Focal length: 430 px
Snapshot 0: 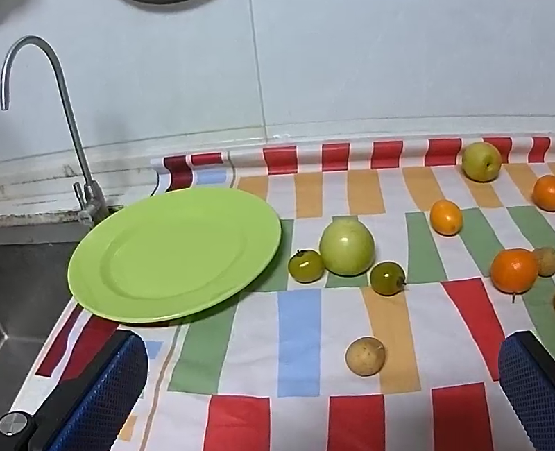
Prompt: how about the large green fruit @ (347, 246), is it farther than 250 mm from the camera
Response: Yep.

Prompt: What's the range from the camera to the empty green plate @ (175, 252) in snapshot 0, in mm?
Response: Roughly 426 mm from the viewpoint.

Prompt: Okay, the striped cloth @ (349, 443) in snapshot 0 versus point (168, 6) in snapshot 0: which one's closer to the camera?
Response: Pretty sure it's the striped cloth @ (349, 443) in snapshot 0.

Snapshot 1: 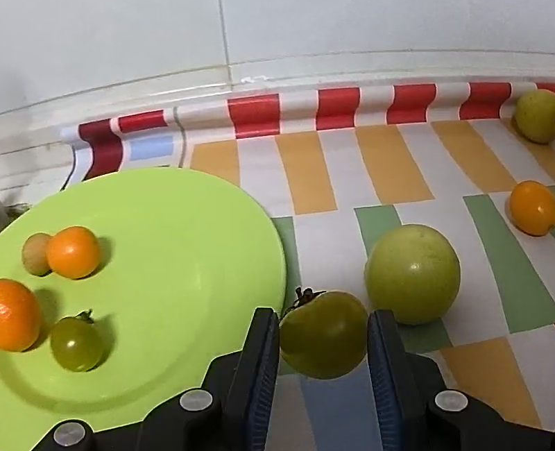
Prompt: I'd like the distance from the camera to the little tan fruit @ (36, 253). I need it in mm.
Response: Close to 242 mm.

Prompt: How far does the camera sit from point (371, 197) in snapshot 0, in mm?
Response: Its depth is about 478 mm.

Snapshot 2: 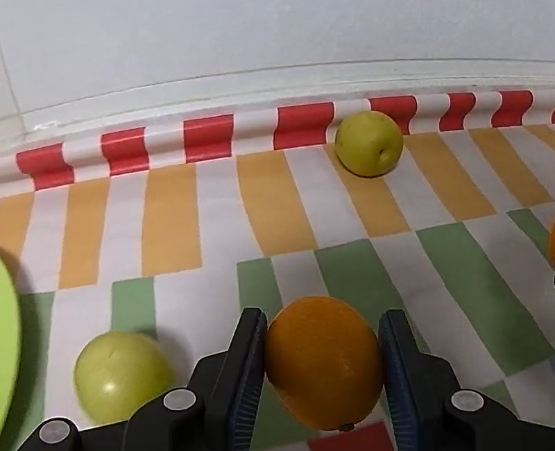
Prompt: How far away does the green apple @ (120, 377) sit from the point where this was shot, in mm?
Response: 163 mm or so.

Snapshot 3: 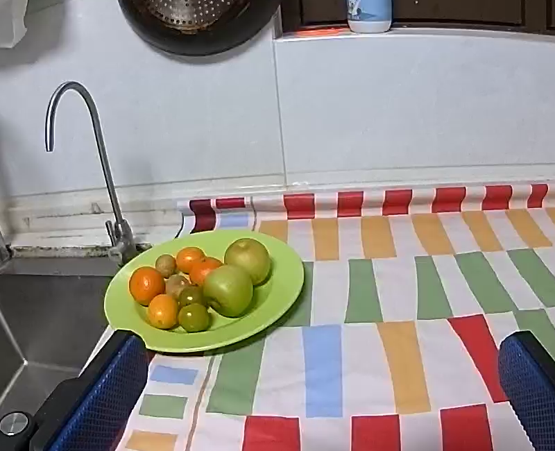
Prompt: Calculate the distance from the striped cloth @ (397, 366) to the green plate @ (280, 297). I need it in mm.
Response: Looks like 139 mm.

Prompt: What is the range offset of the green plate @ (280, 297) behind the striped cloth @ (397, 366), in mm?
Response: That's about 86 mm.

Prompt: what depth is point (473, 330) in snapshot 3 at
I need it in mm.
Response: That's 359 mm.

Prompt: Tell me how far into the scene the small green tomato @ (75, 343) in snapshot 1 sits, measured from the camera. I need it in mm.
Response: 187 mm, roughly.

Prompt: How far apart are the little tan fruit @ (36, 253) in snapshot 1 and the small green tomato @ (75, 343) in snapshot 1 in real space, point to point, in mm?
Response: Just about 87 mm.

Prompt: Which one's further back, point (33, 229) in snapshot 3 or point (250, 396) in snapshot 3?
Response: Point (33, 229) in snapshot 3, by depth.

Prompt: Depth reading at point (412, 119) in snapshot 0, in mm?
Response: Around 521 mm.

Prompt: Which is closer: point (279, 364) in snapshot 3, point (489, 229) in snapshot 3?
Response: Going with point (279, 364) in snapshot 3.

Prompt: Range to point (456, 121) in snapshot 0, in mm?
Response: I'd say 514 mm.

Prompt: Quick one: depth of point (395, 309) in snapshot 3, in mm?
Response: Maybe 405 mm.

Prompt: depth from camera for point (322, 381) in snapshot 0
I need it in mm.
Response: 277 mm from the camera.

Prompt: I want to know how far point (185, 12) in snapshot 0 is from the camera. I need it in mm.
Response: Its depth is about 470 mm.

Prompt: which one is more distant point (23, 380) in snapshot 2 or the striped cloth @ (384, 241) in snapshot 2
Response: It would be the striped cloth @ (384, 241) in snapshot 2.

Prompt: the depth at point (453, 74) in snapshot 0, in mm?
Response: Approximately 481 mm.

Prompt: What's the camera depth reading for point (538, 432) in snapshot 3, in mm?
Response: I'd estimate 76 mm.

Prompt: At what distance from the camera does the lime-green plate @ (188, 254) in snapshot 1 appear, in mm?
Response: The camera is 255 mm from the lime-green plate @ (188, 254) in snapshot 1.

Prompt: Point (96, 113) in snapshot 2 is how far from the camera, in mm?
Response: It's 307 mm away.

